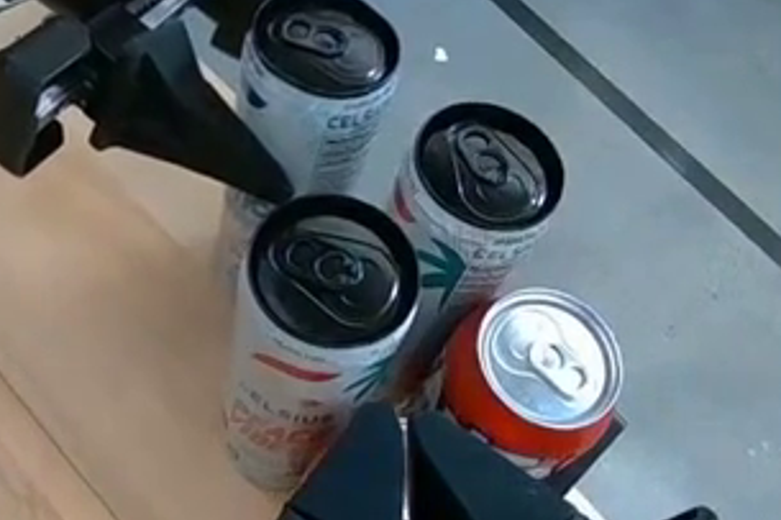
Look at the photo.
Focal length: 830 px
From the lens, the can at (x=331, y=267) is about 0.258 meters away.
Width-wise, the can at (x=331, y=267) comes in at 0.052 meters.
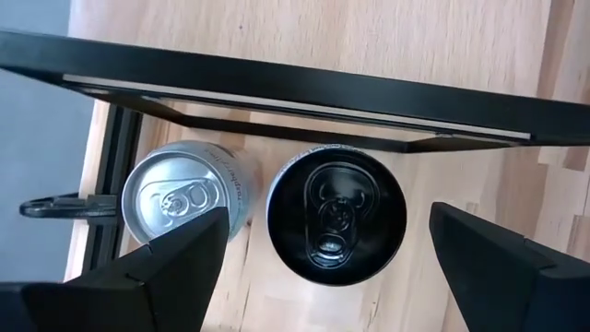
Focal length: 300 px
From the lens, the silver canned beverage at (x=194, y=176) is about 0.146 meters away.
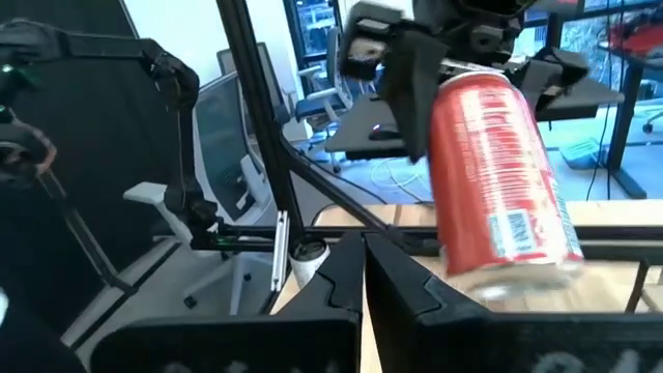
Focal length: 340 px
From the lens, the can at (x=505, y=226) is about 0.152 meters away.
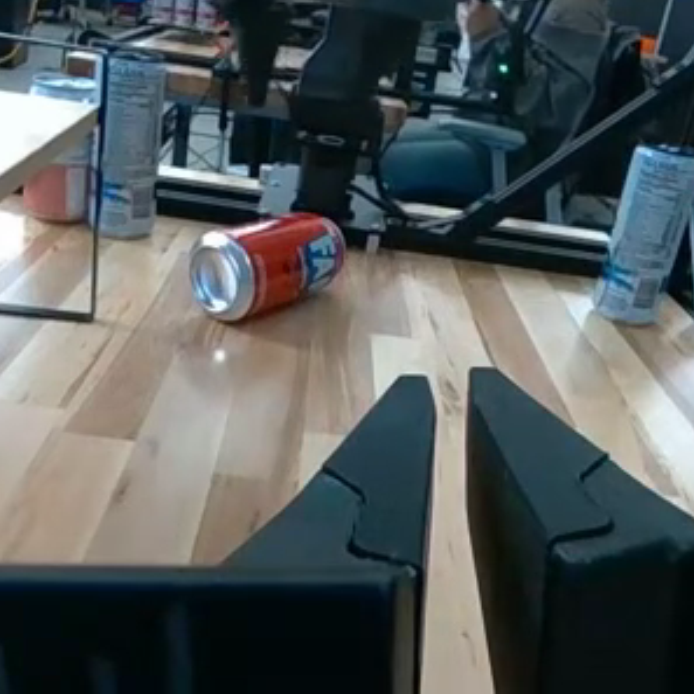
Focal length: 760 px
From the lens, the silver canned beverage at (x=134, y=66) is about 0.619 meters away.
